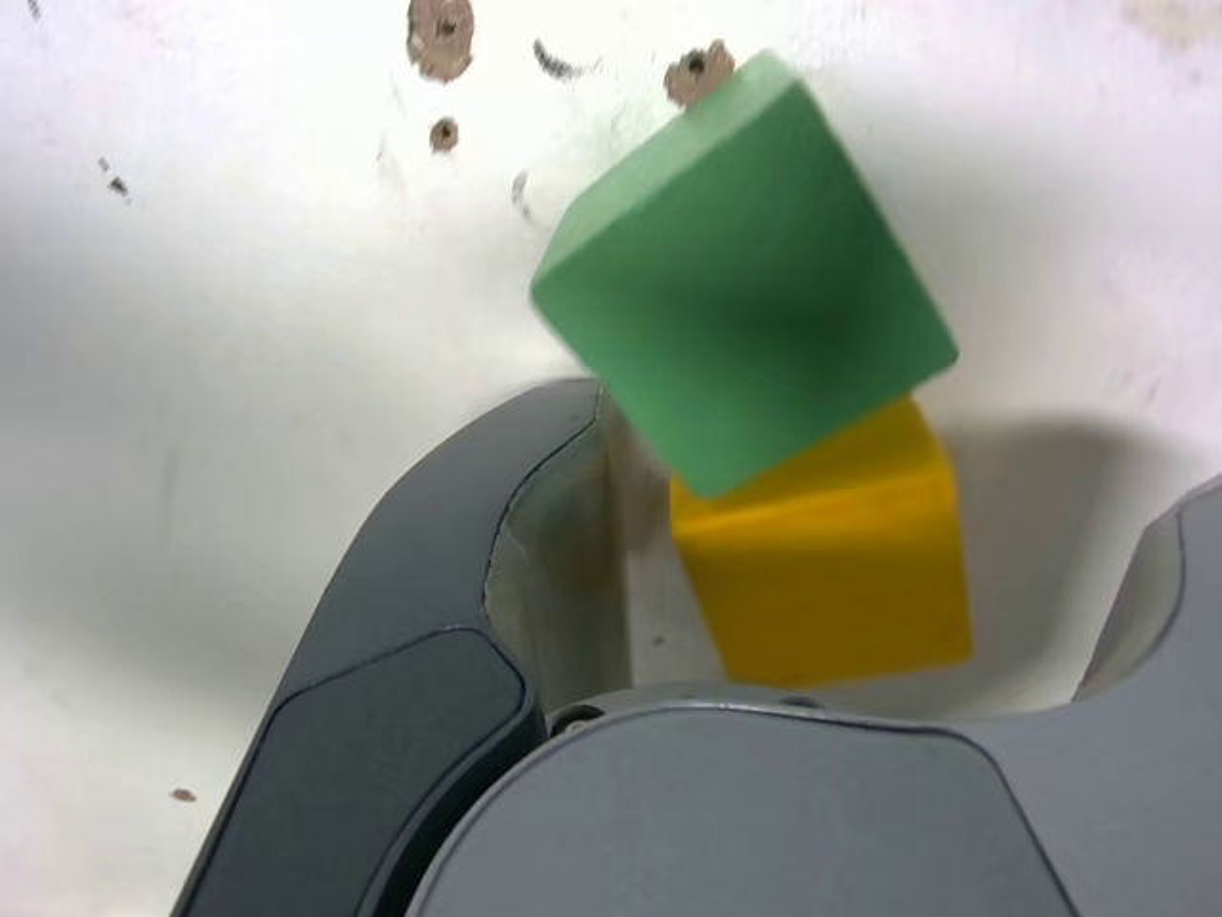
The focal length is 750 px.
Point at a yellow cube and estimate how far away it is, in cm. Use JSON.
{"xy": [823, 554], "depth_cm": 11.0}
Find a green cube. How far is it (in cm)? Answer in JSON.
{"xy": [736, 266], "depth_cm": 8.7}
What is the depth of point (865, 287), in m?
0.087
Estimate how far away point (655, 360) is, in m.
0.094
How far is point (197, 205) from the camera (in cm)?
13.0
